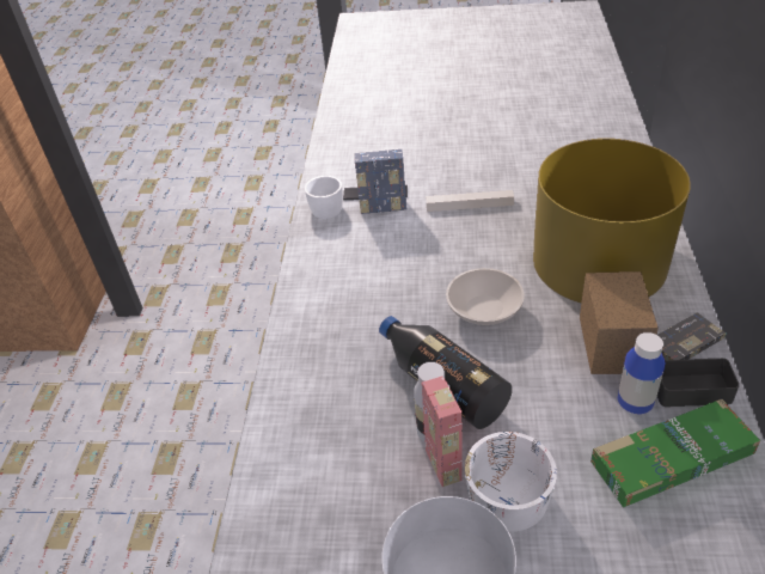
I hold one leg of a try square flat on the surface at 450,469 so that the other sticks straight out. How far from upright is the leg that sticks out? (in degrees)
90
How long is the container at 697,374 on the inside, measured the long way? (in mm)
88
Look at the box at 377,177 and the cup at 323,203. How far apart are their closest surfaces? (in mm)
27
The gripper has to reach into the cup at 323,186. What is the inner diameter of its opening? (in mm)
57
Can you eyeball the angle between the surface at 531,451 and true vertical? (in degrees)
5
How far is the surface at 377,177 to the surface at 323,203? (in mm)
100
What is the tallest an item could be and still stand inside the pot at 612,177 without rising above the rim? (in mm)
148
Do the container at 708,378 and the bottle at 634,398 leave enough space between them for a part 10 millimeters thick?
no
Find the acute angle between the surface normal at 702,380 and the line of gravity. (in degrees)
2
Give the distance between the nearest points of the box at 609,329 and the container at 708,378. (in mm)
9
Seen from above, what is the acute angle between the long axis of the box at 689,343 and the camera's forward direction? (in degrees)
63
